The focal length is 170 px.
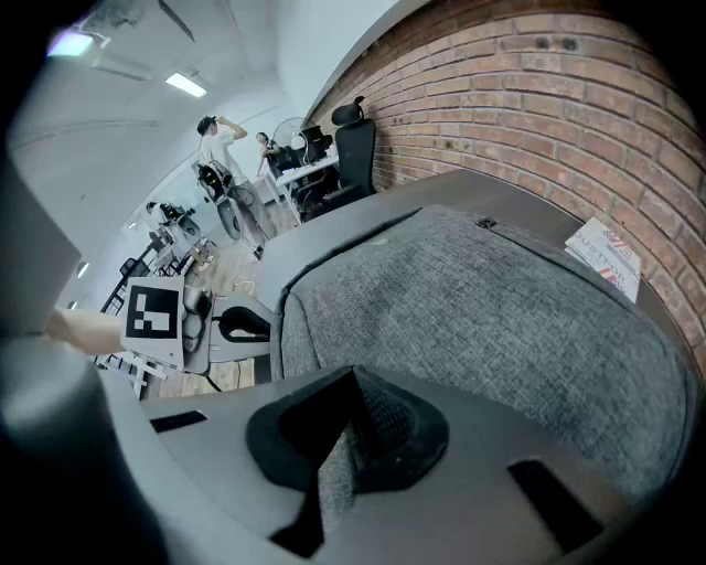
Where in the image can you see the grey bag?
[498, 321]

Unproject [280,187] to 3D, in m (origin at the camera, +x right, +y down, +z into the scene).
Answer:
(-0.793, -1.054, 1.582)

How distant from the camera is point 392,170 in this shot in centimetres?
101.7

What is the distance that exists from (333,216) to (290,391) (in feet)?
1.571

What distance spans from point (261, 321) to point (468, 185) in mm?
623

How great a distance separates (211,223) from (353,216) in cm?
429.3

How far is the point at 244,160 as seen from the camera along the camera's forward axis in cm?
264.2

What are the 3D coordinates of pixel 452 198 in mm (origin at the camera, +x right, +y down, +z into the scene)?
(266, -232, 383)

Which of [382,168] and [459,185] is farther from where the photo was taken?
[382,168]

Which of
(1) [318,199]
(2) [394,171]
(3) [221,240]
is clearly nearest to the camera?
(2) [394,171]

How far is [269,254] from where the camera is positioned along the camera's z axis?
436mm

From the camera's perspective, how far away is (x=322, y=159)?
1548mm

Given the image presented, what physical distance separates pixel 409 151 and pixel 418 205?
65.7 cm

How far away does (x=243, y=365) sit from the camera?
1.030 m

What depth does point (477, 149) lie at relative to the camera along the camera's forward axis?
0.418m

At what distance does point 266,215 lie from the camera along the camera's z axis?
6.509ft

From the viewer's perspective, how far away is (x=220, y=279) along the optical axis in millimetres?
2053

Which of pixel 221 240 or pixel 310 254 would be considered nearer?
pixel 310 254
